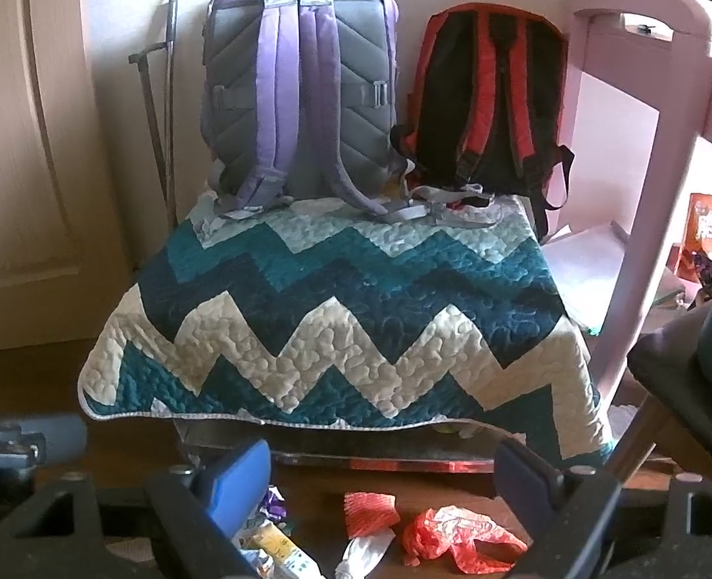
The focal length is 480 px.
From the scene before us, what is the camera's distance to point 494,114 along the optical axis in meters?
0.803

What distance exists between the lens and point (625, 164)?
35.96 inches

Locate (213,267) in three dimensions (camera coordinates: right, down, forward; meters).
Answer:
(-0.208, -0.034, 0.697)

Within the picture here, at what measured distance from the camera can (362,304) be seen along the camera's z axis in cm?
61.6

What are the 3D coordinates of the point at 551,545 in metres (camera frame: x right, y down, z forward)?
(0.029, 0.038, 0.061)

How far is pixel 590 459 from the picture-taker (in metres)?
0.609

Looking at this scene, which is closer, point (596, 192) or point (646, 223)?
point (646, 223)

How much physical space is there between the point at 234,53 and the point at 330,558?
81.9 centimetres

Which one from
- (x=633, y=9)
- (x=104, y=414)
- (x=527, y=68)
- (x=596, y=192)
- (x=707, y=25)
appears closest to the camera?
(x=707, y=25)

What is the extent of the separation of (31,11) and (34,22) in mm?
27

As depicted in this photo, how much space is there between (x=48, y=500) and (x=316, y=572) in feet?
2.270

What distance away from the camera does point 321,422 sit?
0.683 m

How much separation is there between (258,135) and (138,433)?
0.642 m

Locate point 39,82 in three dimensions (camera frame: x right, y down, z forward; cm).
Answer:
(-67.2, -45.1, 81.4)

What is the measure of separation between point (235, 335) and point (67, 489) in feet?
1.774

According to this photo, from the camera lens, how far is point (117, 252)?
106.6 centimetres

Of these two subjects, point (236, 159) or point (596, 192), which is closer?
point (236, 159)

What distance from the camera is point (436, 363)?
0.604 metres

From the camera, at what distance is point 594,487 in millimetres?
79

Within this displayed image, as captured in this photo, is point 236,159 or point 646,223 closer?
point 646,223

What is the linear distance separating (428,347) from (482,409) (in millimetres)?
171

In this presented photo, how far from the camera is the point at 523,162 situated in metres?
0.828

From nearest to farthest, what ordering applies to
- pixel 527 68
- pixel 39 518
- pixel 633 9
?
pixel 39 518 → pixel 633 9 → pixel 527 68
